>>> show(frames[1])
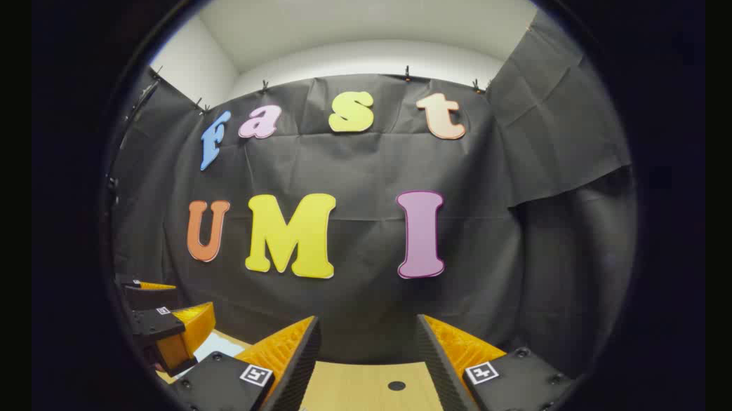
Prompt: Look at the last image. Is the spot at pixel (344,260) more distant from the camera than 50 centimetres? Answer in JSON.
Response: {"answer": true}

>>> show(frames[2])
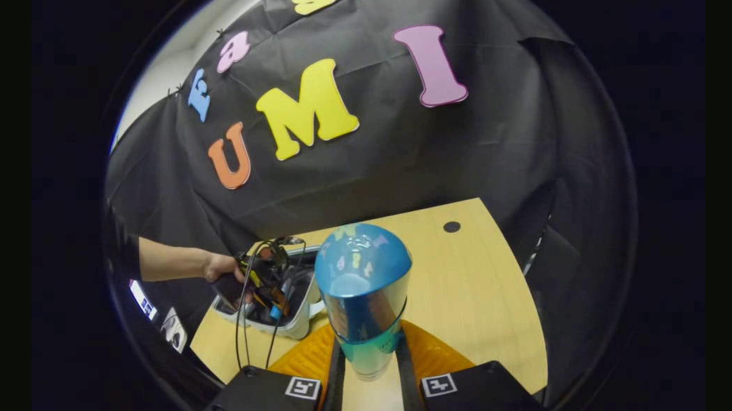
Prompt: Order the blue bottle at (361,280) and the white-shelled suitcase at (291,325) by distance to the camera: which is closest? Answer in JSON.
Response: {"answer": "blue bottle"}

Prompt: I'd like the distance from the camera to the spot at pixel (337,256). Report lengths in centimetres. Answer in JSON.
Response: {"answer_cm": 7.8}

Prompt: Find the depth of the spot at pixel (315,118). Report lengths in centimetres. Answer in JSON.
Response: {"answer_cm": 69.4}

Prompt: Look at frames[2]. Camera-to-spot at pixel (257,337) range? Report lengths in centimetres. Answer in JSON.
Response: {"answer_cm": 49.1}

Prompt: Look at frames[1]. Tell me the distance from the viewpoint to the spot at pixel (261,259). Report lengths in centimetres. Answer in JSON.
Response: {"answer_cm": 81.2}

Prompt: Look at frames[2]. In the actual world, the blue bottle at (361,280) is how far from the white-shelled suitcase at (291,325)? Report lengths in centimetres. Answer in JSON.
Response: {"answer_cm": 47.1}

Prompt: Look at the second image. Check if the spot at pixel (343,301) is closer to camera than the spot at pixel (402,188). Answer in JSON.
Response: {"answer": true}

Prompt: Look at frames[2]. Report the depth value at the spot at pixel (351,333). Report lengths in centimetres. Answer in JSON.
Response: {"answer_cm": 8.1}

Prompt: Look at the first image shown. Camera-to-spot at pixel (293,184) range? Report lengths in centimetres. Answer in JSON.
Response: {"answer_cm": 88.1}

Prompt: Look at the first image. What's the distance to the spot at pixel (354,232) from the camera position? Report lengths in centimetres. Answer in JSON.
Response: {"answer_cm": 82.0}

